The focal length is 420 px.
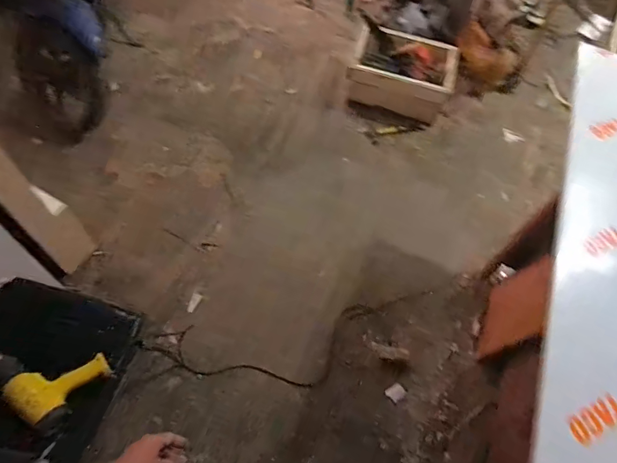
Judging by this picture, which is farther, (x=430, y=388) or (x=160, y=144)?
(x=160, y=144)

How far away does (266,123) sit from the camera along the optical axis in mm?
2198

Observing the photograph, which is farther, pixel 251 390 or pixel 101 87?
pixel 101 87

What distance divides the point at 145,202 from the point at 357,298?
0.93 meters

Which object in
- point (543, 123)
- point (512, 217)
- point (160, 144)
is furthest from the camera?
point (543, 123)

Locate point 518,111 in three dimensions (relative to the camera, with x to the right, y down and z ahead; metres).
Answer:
(1.243, -0.710, 2.398)

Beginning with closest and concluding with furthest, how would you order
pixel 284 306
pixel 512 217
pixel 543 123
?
1. pixel 284 306
2. pixel 512 217
3. pixel 543 123

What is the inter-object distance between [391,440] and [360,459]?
0.406ft

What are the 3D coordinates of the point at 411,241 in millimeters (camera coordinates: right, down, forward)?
(463, 47, 1844)

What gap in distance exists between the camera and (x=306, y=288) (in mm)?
1705

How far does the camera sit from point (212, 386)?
146.4 centimetres

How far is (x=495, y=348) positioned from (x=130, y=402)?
130.3 centimetres

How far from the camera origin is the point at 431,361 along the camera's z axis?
1526mm

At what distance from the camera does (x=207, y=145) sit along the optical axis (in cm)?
192.0

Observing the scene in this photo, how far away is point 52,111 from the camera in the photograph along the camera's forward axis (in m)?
1.58

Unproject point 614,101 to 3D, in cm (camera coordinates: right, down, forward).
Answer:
(95.7, -40.7, 124.6)

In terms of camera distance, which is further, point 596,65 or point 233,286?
point 233,286

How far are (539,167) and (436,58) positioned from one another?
2.542ft

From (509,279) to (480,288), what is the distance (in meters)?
0.13

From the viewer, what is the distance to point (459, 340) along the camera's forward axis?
5.195 ft

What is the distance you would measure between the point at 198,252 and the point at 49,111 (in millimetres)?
723

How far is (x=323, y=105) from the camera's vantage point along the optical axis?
90.49 inches

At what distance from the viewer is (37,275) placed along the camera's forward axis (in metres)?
1.34
